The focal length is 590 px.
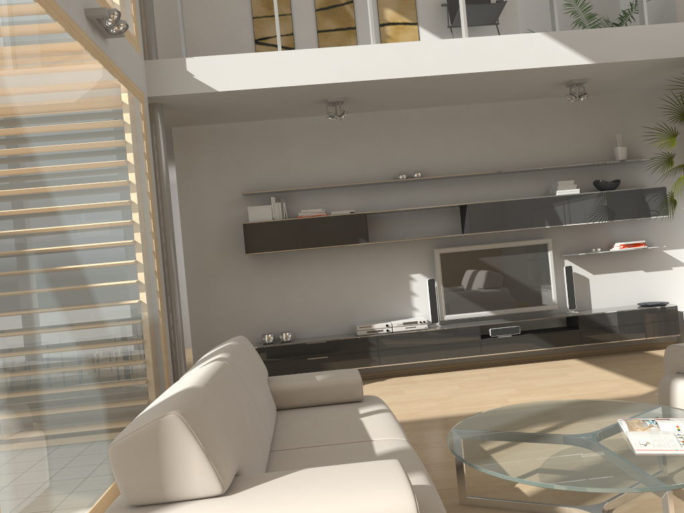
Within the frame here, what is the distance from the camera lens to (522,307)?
6.06 m

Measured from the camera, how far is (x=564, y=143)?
6.20 meters

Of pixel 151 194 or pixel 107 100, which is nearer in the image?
pixel 107 100

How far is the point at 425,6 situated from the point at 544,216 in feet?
8.13

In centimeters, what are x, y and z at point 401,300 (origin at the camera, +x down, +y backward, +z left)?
(46, -608, -61)

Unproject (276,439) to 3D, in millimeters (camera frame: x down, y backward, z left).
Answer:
(848, -2741, 304)

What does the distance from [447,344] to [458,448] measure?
3292 mm

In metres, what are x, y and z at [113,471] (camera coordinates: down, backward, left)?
(0.61, -1.69, 0.65)

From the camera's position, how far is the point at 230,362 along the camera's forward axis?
2.62m

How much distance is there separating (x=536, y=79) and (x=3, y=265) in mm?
4703

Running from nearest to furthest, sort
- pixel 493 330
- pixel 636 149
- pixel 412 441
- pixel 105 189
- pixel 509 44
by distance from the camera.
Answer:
pixel 105 189, pixel 412 441, pixel 509 44, pixel 493 330, pixel 636 149

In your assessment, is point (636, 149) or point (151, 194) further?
point (636, 149)

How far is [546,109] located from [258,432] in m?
5.06

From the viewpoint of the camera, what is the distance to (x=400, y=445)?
8.26ft

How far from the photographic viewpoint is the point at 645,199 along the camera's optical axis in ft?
19.5

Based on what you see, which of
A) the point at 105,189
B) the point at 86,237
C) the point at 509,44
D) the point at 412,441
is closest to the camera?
the point at 86,237

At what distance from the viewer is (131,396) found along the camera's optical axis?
3739mm

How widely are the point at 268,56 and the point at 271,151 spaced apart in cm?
125

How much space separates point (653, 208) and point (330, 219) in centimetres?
325

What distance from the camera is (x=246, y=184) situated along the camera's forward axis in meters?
6.00

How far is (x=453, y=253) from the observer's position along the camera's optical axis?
6028mm

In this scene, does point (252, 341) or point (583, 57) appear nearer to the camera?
point (583, 57)

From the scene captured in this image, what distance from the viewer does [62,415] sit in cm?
272
